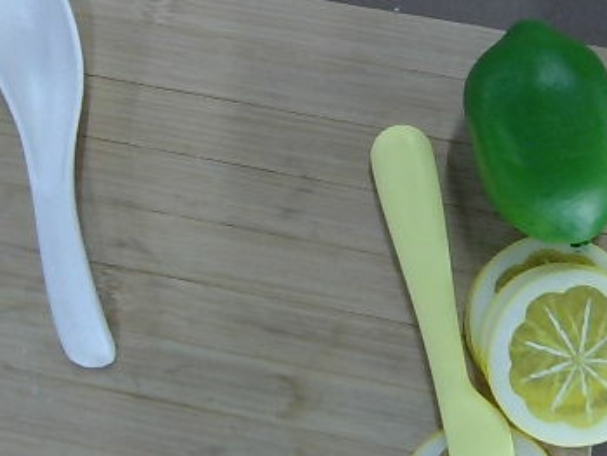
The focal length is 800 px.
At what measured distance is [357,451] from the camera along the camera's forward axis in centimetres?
28.9

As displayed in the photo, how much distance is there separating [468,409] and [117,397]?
5.05 inches

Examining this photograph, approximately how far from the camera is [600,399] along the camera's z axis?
25.6 cm

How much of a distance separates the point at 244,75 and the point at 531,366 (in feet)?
0.474

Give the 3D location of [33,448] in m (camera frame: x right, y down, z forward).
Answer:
(-0.098, 0.081, 0.312)

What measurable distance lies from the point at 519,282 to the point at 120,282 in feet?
0.474

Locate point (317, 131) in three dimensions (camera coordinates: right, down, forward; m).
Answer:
(0.005, -0.035, 0.291)

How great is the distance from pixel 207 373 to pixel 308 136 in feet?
0.306

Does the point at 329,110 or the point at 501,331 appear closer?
the point at 501,331

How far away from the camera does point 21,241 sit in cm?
31.3

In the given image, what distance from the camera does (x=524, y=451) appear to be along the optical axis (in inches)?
10.71

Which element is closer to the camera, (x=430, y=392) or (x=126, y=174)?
(x=430, y=392)

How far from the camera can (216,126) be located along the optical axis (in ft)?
0.979

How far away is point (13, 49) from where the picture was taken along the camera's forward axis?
0.979 ft

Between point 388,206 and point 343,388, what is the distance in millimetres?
68

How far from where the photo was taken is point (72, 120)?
297mm

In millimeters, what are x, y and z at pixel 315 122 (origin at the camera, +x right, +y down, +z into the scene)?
(5, -38, 291)

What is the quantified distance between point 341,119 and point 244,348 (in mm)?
90

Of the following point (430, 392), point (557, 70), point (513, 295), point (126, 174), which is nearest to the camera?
point (557, 70)

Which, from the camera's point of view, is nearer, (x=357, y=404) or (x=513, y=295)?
(x=513, y=295)

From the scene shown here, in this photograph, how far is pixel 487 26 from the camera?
294mm

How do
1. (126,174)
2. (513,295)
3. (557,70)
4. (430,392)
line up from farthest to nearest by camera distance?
(126,174)
(430,392)
(513,295)
(557,70)

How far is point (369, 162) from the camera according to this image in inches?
11.32
